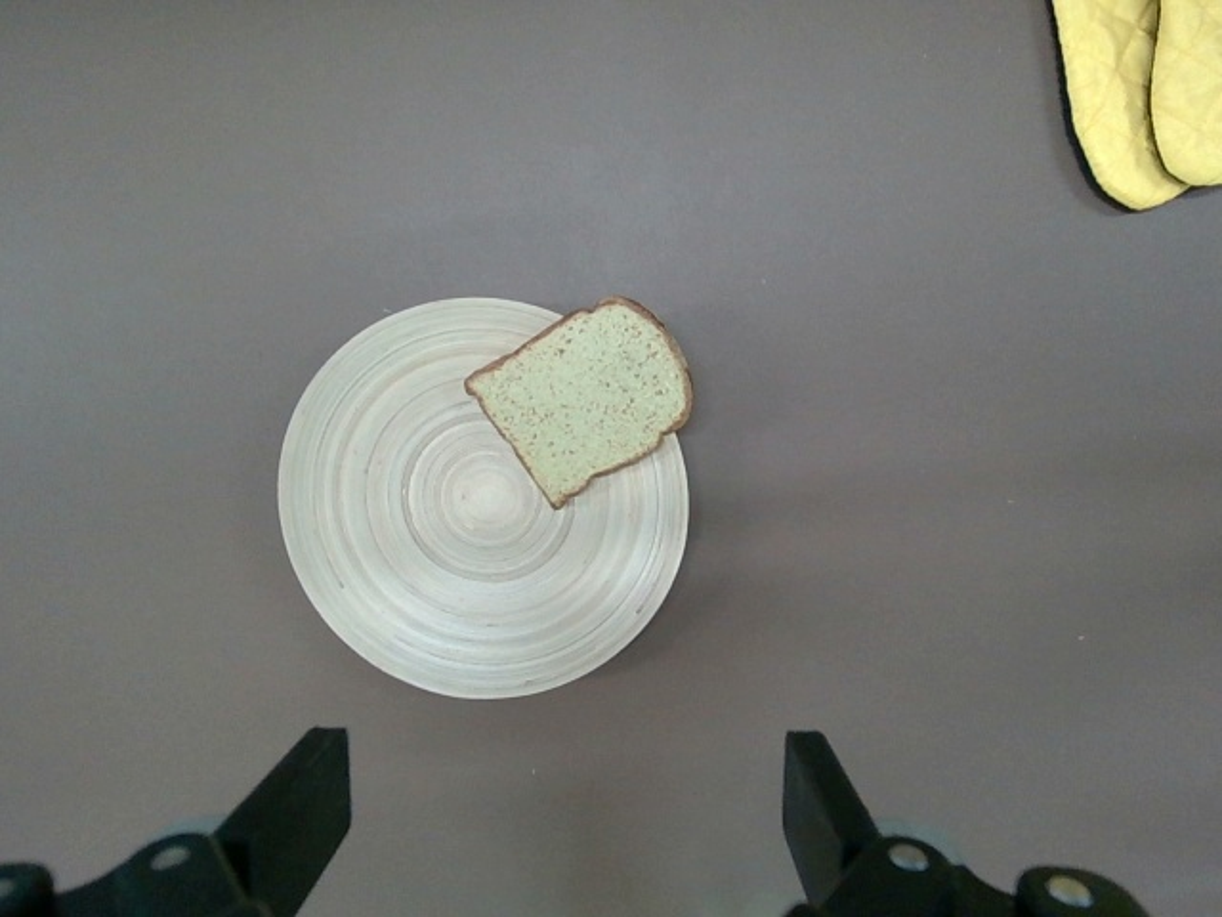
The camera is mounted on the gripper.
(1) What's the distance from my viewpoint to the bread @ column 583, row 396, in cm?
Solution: The camera is 51.2 centimetres from the bread @ column 583, row 396.
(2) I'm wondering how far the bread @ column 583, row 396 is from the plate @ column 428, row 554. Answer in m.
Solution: That's roughly 0.181 metres.
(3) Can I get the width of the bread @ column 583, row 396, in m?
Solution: The bread @ column 583, row 396: about 0.142 metres.
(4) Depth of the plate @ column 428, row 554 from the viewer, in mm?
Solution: Looks like 574 millimetres.
